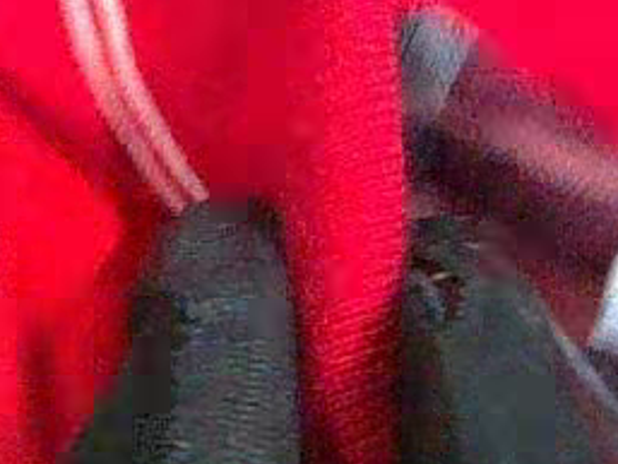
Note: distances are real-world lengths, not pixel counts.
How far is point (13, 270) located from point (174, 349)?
0.051 metres

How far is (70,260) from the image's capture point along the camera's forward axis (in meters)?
0.115

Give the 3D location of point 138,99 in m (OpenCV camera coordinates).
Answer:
(-0.020, -0.015, 0.112)

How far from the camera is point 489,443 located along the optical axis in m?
0.063

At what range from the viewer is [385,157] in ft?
0.256

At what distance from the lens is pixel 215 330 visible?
0.068 metres

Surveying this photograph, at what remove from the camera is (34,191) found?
116 mm

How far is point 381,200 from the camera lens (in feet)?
0.251

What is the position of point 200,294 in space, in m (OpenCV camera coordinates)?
(-0.008, 0.004, 0.071)

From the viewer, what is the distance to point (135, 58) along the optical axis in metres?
0.111

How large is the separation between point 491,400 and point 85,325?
0.059m

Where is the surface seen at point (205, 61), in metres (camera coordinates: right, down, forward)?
(-0.011, -0.018, 0.102)

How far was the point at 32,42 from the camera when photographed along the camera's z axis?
114mm

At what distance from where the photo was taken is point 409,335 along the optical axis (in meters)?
0.072
